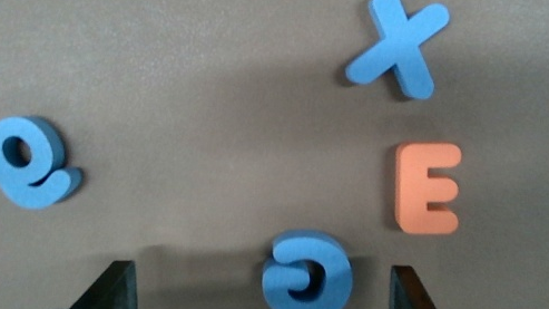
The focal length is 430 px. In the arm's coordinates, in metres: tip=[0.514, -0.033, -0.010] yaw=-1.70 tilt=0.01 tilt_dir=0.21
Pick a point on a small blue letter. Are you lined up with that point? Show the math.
Small blue letter: at (305, 296)
Where the gripper would land: (263, 285)
Error right in the image ≈ 0.015 m
Error up in the image ≈ 0.000 m
Image right, in the arm's axes = (cos(yaw), sin(yaw)) = (cos(-1.70), sin(-1.70)) = (-0.129, -0.992)
Image up, in the arm's axes = (-sin(yaw), cos(yaw)) = (0.992, -0.129)
Move = error right * image right + error up * image up = 0.015 * (-0.129, -0.992) + 0.000 * (0.992, -0.129) = (-0.002, -0.015) m
Target = tip + move = (0.514, -0.033) + (-0.002, -0.015) = (0.512, -0.048) m
Distance to move = sqrt((-0.002)^2 + (-0.015)^2) = 0.015 m
Lined up (within 0.02 m)? 0.015 < 0.02, so yes
